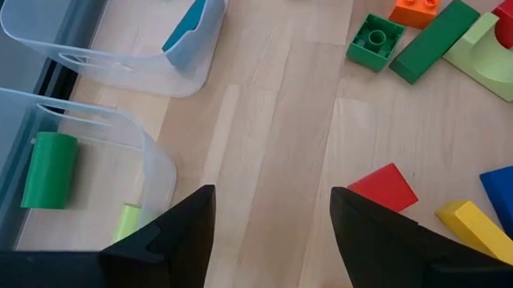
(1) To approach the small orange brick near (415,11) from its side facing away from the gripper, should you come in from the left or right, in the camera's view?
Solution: right
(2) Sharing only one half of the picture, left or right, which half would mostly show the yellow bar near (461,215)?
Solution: right
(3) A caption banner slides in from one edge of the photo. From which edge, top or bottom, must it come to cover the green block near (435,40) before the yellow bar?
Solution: top
